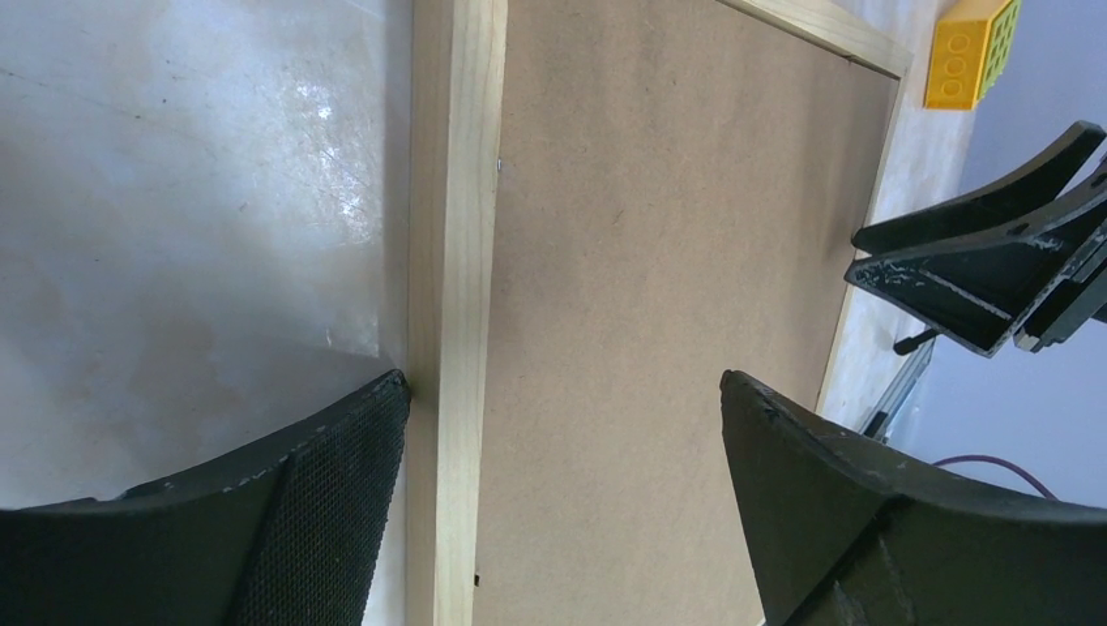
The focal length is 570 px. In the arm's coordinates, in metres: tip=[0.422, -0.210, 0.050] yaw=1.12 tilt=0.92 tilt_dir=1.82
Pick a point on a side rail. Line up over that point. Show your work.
Side rail: at (451, 261)
Going straight down, the gripper lands at: (502, 359)
Offset right in the picture ≈ -0.021 m
Offset up in the picture ≈ 0.033 m
Picture right, in the arm's axes = (cos(yaw), sin(yaw)) = (cos(1.12), sin(1.12)) = (0.436, 0.900)
Picture up, in the arm's axes = (-sin(yaw), cos(yaw)) = (-0.900, 0.436)
Move = offset right × picture right + offset up × picture up = -0.021 × (0.436, 0.900) + 0.033 × (-0.900, 0.436) = (-0.039, -0.005) m
Target = tip + move = (0.422, -0.210) + (-0.039, -0.005) = (0.383, -0.215) m
Length of the move = √((-0.039)² + (-0.005)²) = 0.039 m
Lined up already (within 0.02 m)? 0.039 ≥ 0.02, so no
